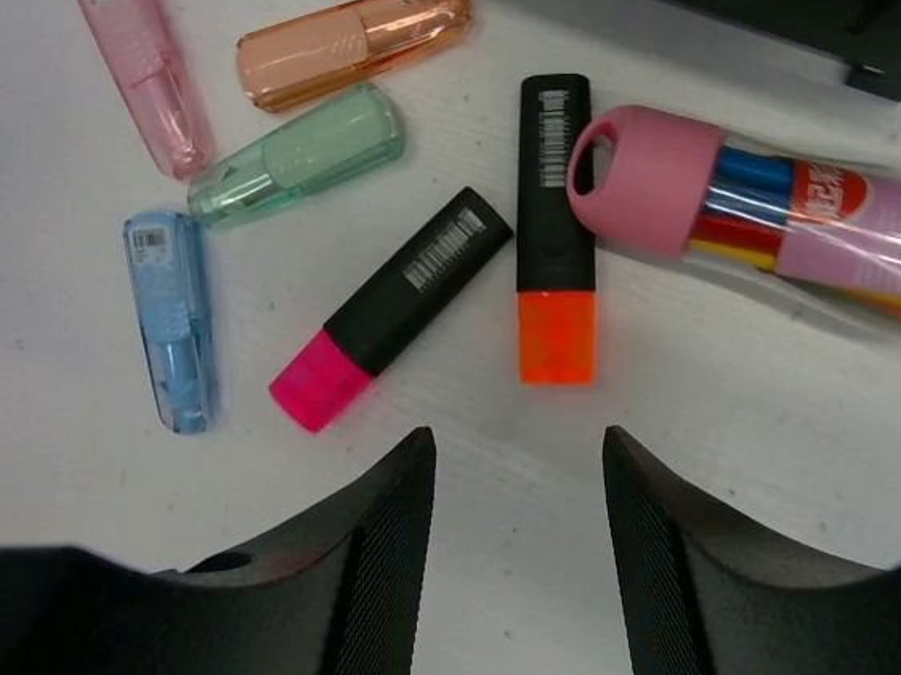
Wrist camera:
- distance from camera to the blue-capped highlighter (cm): 22.9
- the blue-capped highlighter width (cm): 2.4
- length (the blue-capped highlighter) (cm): 8.4
